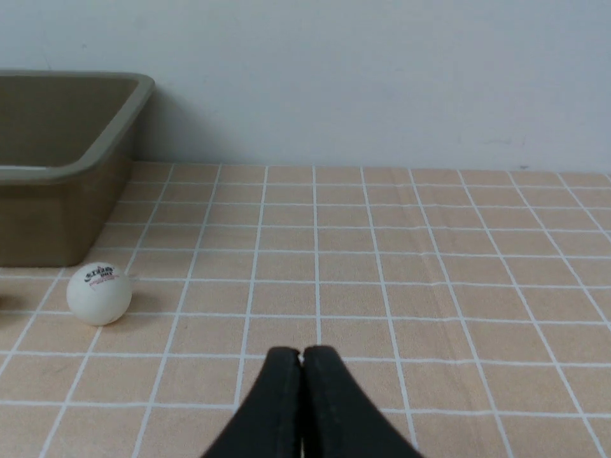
From the lens, pixel x=300, y=387 is about 3.8 in away.
Relative to pixel x=553, y=429, pixel x=13, y=193 is further back by 2.5 in.
As far as I can tell, pixel x=22, y=161 is 22.3 in from the camera.
